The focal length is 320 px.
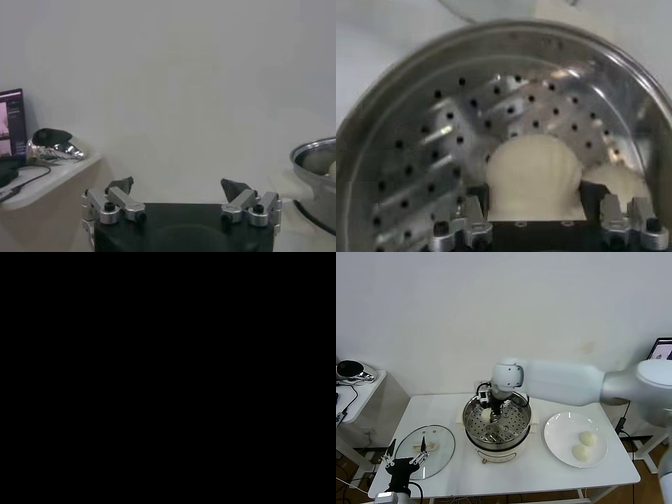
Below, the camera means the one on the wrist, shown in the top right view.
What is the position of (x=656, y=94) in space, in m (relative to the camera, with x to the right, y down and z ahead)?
(0.129, -0.027, 0.266)

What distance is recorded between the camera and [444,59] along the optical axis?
275 millimetres

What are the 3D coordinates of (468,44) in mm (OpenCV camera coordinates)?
(-29, -68, 269)

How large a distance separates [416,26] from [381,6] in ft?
0.171

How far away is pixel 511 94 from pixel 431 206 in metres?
0.122

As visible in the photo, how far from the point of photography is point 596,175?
11.44 inches

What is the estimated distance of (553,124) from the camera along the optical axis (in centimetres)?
31.1

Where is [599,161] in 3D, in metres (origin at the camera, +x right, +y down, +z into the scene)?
(0.093, 0.034, 0.312)

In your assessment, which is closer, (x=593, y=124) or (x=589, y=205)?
(x=589, y=205)

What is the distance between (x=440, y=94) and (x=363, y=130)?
74mm

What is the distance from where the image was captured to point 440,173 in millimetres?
285

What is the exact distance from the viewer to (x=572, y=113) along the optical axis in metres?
0.314

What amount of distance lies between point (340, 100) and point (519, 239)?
349 millimetres

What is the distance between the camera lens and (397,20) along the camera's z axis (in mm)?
444

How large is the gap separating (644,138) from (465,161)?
169 millimetres

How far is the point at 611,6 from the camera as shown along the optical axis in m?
0.517

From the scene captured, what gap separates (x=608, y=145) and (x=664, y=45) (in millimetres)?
320

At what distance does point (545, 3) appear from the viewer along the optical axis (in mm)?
269

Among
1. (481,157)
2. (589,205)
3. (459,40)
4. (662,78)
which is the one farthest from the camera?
(662,78)

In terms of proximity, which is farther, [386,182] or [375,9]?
[375,9]

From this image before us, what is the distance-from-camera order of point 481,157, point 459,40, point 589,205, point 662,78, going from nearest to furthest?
1. point 589,205
2. point 459,40
3. point 481,157
4. point 662,78

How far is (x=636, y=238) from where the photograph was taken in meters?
0.156

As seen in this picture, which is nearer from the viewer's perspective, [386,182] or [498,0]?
[386,182]
